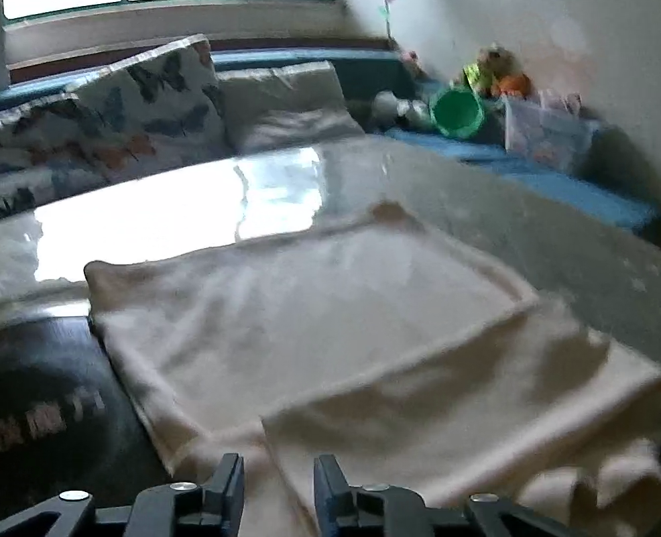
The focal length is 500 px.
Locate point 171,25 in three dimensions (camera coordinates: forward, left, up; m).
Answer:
(2.356, 0.799, 1.330)

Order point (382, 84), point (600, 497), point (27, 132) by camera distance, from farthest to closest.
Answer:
1. point (382, 84)
2. point (27, 132)
3. point (600, 497)

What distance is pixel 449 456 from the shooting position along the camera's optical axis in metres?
0.206

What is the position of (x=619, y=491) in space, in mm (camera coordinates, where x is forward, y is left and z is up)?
(180, -133, -93)

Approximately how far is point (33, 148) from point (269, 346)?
158.4 cm

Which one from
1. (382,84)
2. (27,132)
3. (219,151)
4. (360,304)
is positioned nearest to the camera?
(360,304)

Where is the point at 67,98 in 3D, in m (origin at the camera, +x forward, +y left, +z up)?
(1.507, 0.893, 0.632)

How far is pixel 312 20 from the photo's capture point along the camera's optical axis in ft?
9.305

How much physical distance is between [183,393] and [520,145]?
6.692 ft

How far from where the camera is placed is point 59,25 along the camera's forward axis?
6.542ft

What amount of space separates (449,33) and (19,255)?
254.5 cm

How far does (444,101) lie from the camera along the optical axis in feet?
7.194

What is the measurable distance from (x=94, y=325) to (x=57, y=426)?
0.289ft

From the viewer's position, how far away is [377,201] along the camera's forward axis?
51.1 cm

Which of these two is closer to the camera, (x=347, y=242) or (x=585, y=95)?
(x=347, y=242)

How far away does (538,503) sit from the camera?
170mm

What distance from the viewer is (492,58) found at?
218.6cm

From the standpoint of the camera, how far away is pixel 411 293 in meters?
0.345

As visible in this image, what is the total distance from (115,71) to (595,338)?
1.784 meters

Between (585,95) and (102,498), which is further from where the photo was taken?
(585,95)

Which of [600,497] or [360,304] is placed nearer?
[600,497]

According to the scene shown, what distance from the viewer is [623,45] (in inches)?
66.65

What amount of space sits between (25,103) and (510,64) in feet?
6.907
